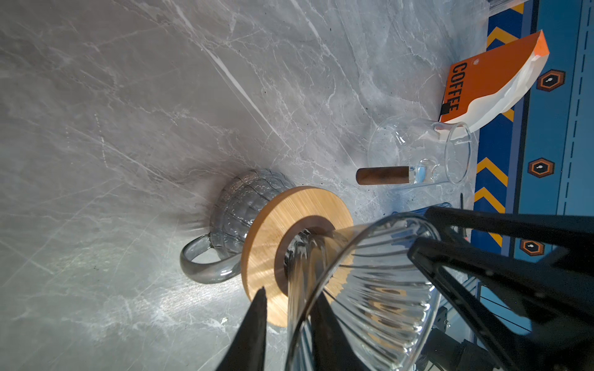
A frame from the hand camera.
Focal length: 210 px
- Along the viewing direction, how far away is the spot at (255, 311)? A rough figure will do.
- 0.08 meters
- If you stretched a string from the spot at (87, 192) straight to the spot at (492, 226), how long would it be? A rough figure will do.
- 0.29 meters
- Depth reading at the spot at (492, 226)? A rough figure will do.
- 0.12 meters
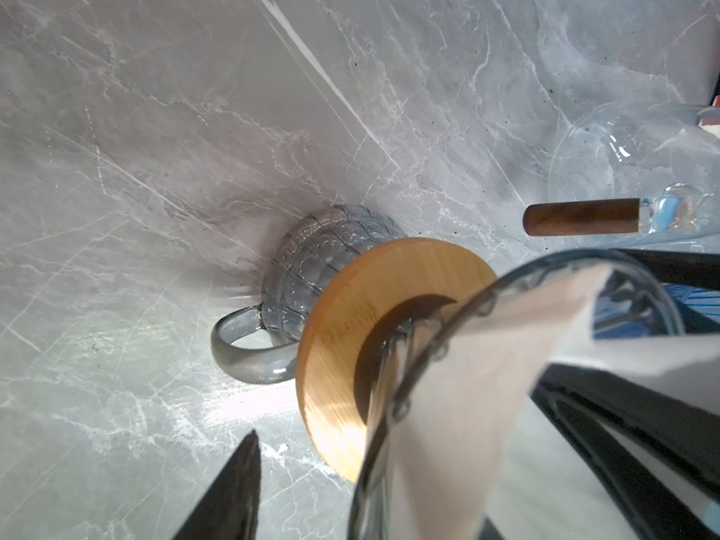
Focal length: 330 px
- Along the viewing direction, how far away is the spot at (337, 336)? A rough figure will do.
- 0.12 meters
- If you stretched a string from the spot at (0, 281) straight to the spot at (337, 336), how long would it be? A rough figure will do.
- 0.18 meters
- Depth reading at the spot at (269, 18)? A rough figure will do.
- 0.19 meters
